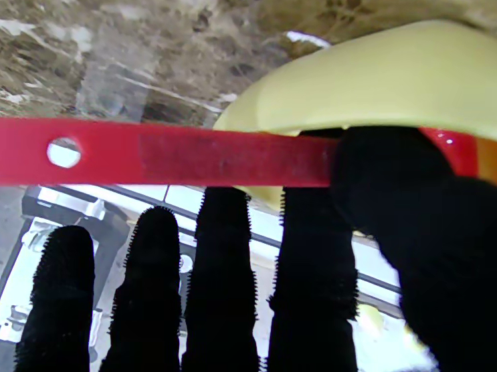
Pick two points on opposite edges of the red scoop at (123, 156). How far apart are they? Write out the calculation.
Actual span ≈ 1.3 cm
Opposite edges: (123, 123), (123, 183)
Span in the image = 183 − 123 = 60 px
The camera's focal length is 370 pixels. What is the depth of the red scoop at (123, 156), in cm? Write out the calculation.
Depth = focal length × actual span / span in the image = 370 × 1.3 / 60 = 8.0 cm
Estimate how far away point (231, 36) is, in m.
0.119
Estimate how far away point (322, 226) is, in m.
0.108
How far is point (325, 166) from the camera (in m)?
0.099
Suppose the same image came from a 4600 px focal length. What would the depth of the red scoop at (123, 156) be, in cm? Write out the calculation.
Depth = focal length × actual span / span in the image = 4600 × 1.3 / 60 = 99.7 cm
